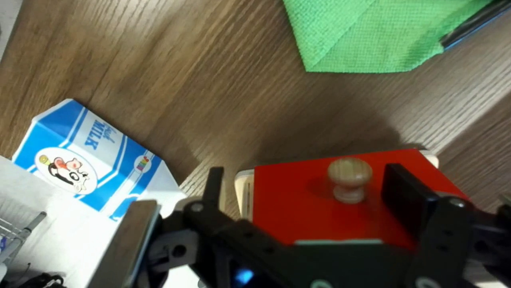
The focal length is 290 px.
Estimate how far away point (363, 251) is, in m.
0.092
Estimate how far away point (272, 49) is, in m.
0.190
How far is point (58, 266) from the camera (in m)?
1.285
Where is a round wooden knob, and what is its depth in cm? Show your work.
Location: (349, 176)
Endpoints: (349, 157), (349, 203)
Apparent size = 203 - 157 = 46 px
Actual size ≈ 2.5 cm
Depth = focal length · actual size / apparent size = 290 · 2.5 / 46 = 15.8 cm
